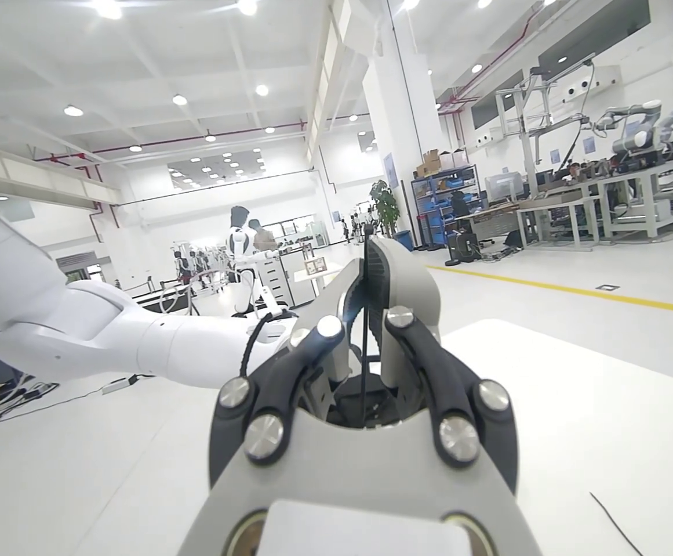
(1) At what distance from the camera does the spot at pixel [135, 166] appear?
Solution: 6.719 metres
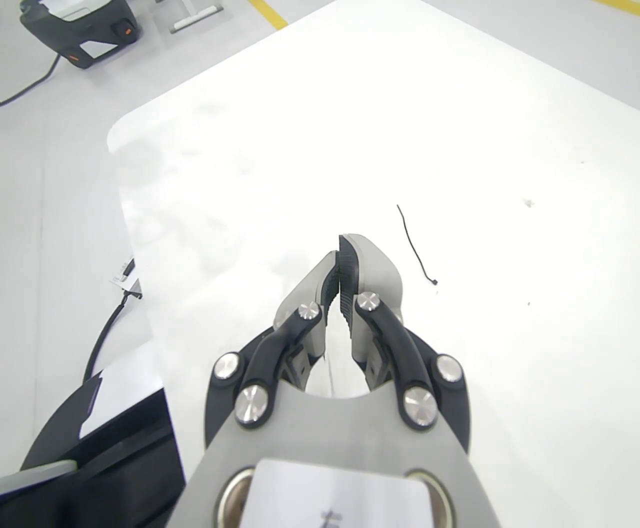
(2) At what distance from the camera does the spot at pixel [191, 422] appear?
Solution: 0.206 metres
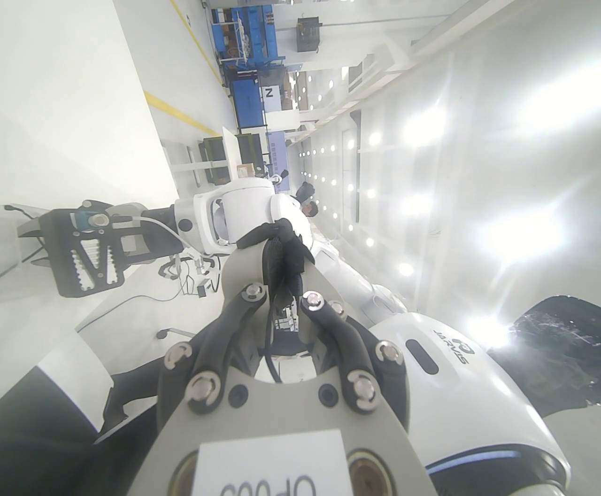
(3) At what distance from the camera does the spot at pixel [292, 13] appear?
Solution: 4.553 metres
